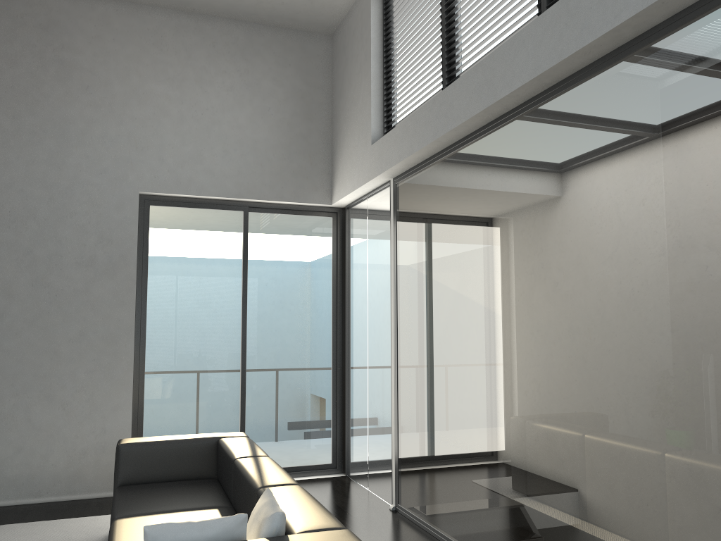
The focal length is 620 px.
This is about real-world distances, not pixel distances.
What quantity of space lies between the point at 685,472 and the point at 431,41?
339 cm

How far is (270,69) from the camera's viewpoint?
6.27 m

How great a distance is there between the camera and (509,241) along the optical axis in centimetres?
359

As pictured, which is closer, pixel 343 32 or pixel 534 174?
pixel 534 174

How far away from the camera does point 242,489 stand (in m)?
3.41

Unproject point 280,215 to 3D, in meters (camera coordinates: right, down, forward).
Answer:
(-0.81, -0.56, 6.31)

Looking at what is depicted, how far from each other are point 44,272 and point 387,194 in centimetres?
305

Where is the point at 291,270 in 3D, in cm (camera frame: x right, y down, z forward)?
(-69, 0, 629)

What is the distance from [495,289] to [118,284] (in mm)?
3526

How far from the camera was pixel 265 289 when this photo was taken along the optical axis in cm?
618

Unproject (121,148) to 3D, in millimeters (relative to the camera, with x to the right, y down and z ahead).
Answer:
(-2190, -1119, 5721)

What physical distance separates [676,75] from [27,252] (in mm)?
5077

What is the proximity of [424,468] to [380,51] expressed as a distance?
3474 millimetres

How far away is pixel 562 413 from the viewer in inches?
122

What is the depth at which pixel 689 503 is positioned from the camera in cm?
239

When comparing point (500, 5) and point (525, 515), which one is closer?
point (525, 515)

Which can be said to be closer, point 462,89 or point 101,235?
point 462,89

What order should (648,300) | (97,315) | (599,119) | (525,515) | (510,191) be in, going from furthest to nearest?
1. (97,315)
2. (510,191)
3. (525,515)
4. (599,119)
5. (648,300)

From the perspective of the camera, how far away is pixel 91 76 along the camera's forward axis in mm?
5687

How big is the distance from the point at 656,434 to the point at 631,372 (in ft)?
0.89

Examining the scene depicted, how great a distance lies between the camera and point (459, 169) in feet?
13.7

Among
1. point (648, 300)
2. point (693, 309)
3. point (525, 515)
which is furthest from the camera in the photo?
point (525, 515)

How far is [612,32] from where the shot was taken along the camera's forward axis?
8.75ft
